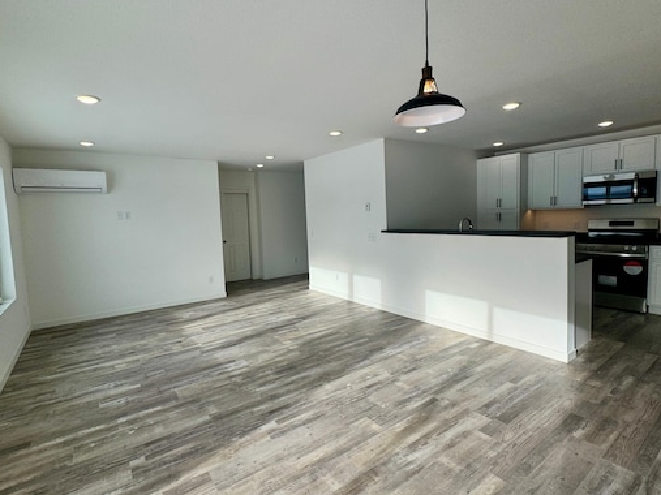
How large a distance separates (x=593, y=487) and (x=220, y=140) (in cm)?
474

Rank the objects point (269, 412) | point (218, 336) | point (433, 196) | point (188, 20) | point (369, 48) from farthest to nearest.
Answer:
1. point (433, 196)
2. point (218, 336)
3. point (269, 412)
4. point (369, 48)
5. point (188, 20)

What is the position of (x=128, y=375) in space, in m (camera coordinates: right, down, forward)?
(-1.98, 1.25, 3.18)

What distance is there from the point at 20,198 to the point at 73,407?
11.3 feet

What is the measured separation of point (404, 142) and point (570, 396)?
3737 mm

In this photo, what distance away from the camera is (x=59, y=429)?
237 centimetres

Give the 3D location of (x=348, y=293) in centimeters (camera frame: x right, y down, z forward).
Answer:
(30, 80, 584)

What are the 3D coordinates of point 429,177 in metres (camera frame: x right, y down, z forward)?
(1.60, -1.15, 5.47)

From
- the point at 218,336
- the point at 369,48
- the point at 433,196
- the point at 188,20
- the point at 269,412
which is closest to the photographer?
the point at 188,20

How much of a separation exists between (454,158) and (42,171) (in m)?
6.26

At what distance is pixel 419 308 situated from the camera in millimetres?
4648

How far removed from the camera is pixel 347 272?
19.1 feet

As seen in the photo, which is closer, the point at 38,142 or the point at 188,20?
the point at 188,20

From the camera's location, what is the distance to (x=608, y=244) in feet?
15.9

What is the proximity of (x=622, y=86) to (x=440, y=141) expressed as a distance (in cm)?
239

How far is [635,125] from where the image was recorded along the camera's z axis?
4675 mm

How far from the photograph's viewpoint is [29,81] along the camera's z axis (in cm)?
235

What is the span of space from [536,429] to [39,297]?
607cm

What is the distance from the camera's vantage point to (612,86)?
308 cm

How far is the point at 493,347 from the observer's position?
3686mm

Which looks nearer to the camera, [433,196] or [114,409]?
[114,409]

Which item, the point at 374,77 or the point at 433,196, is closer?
the point at 374,77

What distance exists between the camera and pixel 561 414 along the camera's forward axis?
2.45m
